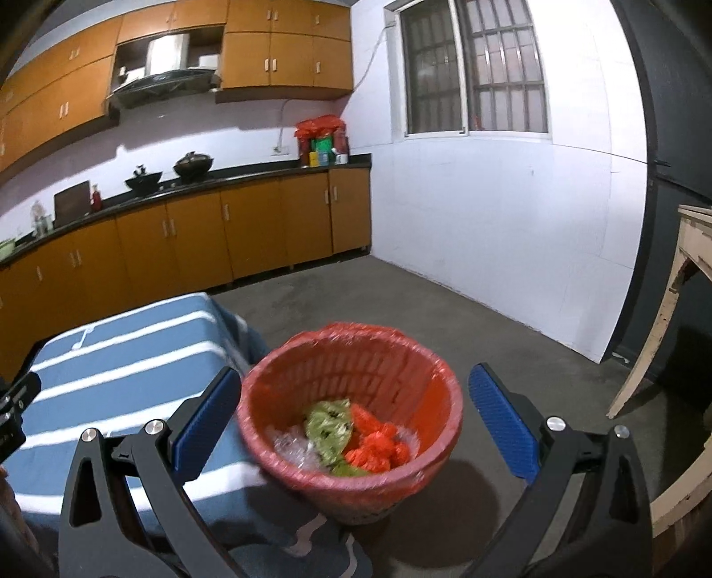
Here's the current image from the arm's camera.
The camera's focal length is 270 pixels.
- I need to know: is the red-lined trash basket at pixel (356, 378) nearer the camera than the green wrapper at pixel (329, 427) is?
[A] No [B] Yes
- [A]
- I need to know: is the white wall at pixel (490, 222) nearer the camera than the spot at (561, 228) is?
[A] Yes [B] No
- [B]
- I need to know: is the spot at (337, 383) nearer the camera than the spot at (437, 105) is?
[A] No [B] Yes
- [B]
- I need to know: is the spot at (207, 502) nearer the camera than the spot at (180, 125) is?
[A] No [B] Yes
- [B]
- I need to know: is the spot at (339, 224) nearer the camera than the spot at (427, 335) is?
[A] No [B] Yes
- [A]
